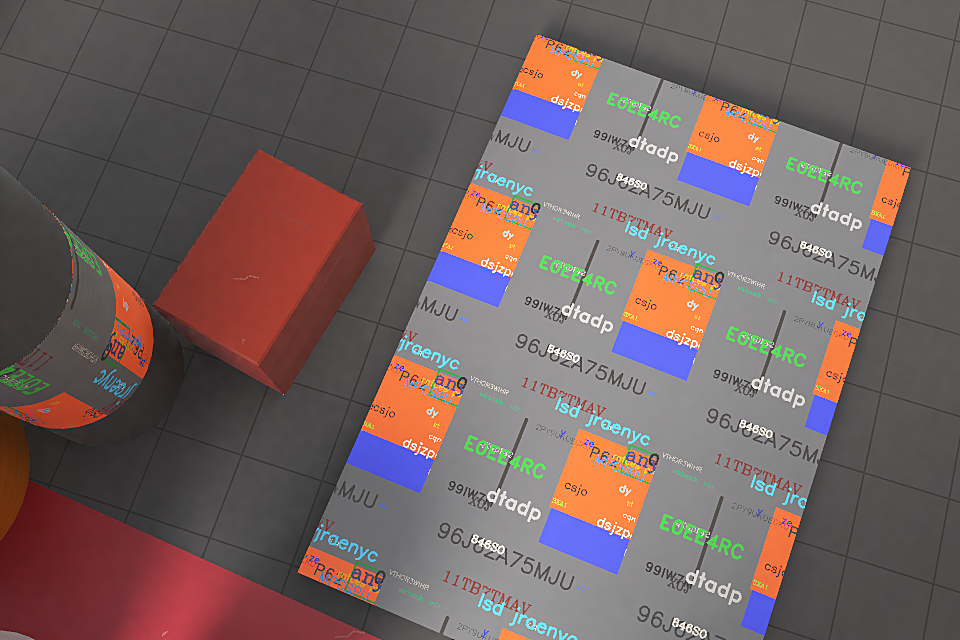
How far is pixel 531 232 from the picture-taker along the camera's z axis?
1.336 feet

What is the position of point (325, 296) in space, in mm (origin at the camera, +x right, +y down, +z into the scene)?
(-59, -9, 383)

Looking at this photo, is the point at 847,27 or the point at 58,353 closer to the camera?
the point at 58,353

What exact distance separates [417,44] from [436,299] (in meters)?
0.121

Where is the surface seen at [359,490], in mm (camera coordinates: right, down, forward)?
(-45, 64, 378)

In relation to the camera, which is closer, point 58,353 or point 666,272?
point 58,353

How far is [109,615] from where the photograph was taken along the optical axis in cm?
37.5

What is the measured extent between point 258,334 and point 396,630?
0.121m

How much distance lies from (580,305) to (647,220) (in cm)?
4.6

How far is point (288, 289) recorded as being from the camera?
35.8 cm

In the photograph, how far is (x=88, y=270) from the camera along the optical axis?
0.305m

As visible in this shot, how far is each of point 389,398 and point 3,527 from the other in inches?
5.99

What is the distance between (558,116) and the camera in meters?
0.422

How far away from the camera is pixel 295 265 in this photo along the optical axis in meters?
0.361

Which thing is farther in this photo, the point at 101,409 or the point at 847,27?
the point at 847,27

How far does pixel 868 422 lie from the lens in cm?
39.6

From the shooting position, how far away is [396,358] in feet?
1.288
